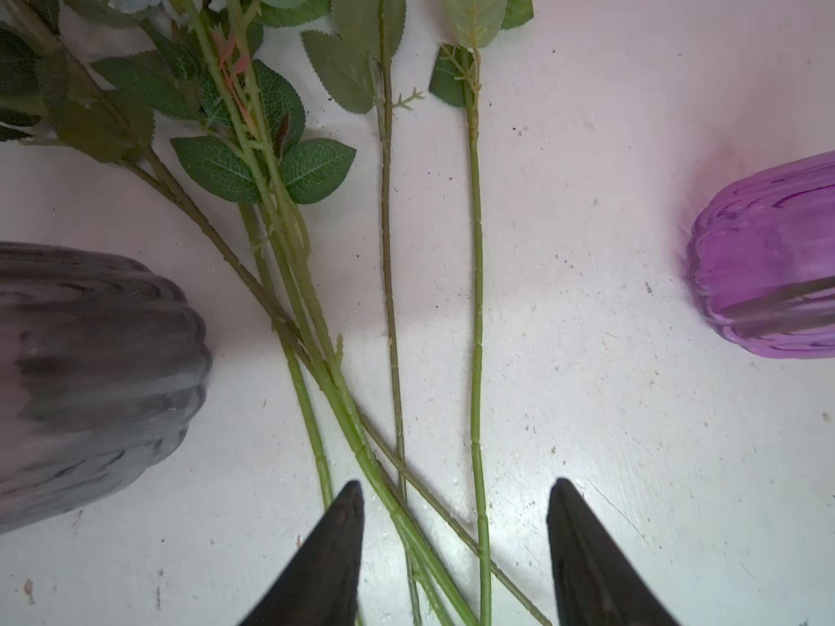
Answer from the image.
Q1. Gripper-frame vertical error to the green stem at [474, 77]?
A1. up by 0.093 meters

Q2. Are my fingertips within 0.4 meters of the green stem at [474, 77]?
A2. yes

